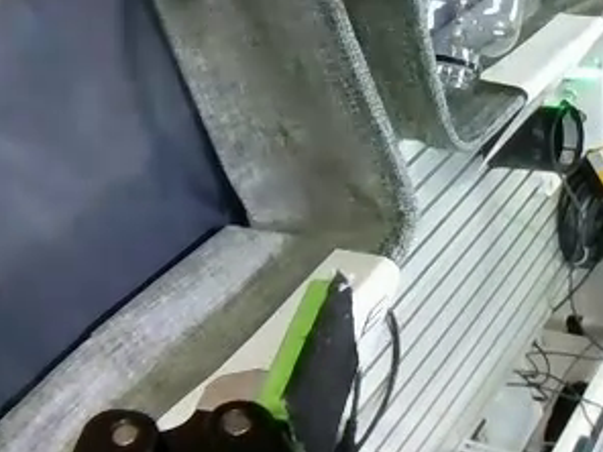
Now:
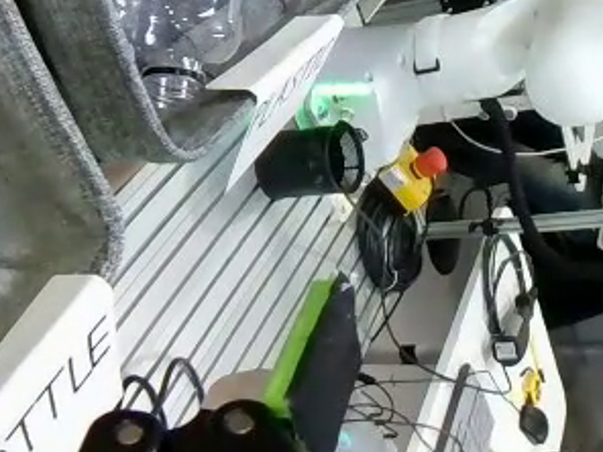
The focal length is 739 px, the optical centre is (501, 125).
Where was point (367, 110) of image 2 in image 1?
[591, 95]
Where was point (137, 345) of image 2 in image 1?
hidden
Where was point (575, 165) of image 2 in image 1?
out of view
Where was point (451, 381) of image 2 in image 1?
out of view
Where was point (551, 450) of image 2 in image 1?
out of view
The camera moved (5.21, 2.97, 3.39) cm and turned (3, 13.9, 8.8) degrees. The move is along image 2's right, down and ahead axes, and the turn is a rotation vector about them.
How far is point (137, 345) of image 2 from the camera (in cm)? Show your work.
In image 1: hidden, so can't triangulate
Depth by eye ≈ 59.2 cm
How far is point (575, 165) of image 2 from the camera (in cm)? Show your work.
In image 1: out of view, so can't triangulate
Depth by eye ≈ 218.0 cm
